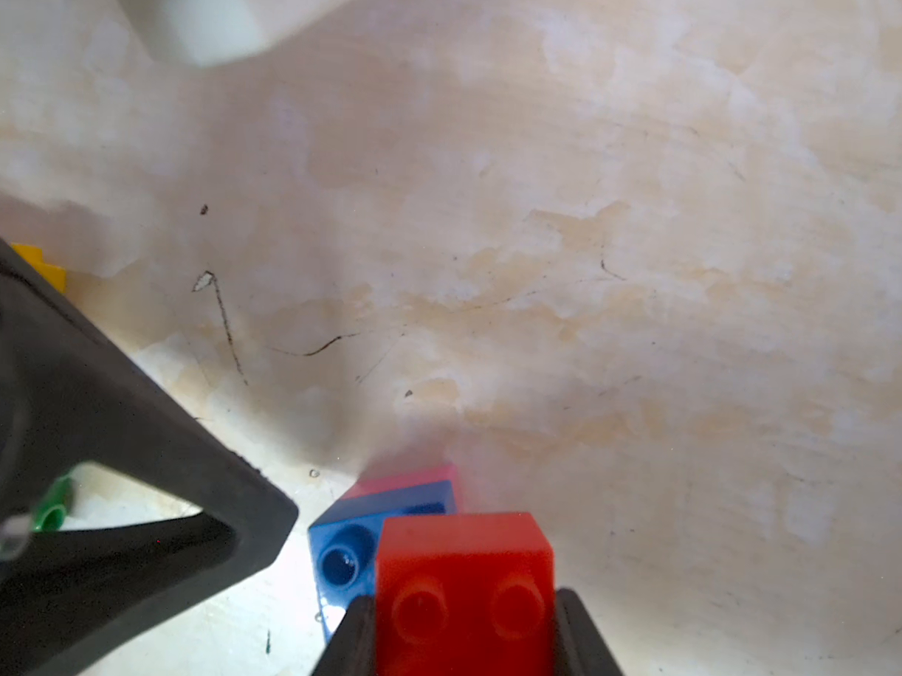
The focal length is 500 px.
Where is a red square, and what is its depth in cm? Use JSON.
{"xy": [463, 568], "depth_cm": 8.5}
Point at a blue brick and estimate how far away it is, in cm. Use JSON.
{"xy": [345, 534], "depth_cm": 10.8}
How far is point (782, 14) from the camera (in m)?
0.149
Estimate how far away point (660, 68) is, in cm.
15.0
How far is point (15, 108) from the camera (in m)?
0.160
